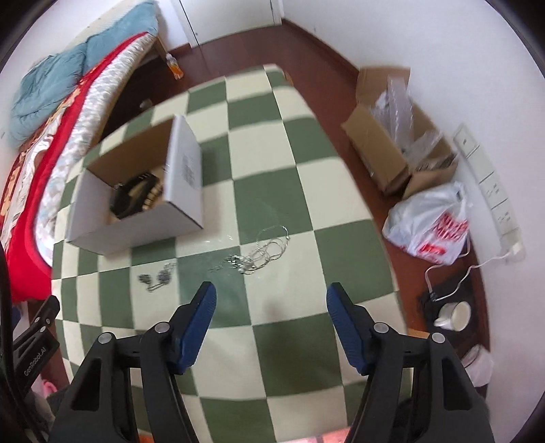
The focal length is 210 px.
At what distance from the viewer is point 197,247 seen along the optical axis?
0.209 meters

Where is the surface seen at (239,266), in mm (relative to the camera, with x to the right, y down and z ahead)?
(-30, 33, 197)

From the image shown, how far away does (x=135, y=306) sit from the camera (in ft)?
0.649

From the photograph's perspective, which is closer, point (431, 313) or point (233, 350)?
point (233, 350)

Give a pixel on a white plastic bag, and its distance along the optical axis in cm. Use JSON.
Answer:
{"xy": [432, 225], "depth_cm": 43.8}

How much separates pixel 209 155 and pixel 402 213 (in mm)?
534

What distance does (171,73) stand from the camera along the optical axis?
1.155 meters

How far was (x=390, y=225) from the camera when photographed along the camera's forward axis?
0.559 m

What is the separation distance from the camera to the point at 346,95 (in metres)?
0.821

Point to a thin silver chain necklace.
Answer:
[266,252]

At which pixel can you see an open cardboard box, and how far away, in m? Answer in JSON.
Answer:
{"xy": [384, 153], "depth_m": 0.515}

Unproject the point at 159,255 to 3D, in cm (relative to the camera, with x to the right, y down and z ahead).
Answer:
(-12.5, 2.7, 21.3)

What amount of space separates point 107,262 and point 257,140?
0.259 m

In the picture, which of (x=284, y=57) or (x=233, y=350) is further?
(x=284, y=57)

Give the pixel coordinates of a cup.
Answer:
[454, 315]

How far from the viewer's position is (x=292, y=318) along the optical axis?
0.176m

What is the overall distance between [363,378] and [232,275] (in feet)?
0.536

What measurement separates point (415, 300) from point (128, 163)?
0.766 metres

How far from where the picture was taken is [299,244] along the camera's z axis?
0.644 ft

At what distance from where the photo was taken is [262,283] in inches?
7.47

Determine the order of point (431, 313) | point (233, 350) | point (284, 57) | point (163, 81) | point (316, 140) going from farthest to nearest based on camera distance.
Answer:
1. point (163, 81)
2. point (284, 57)
3. point (431, 313)
4. point (316, 140)
5. point (233, 350)
